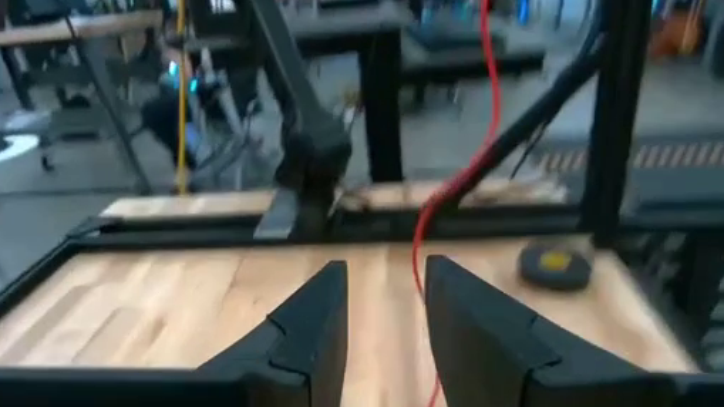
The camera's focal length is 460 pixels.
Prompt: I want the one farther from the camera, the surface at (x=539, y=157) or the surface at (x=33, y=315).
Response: surface at (x=539, y=157)

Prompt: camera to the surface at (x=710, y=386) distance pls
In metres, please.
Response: 0.04

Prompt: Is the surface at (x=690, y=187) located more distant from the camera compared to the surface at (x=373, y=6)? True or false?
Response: True

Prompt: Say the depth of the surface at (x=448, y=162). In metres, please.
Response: 2.64

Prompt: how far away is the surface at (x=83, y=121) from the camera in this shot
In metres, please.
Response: 2.91

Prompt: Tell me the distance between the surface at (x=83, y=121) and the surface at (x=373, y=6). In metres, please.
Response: 2.51

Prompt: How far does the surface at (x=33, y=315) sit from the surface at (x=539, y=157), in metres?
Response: 2.52

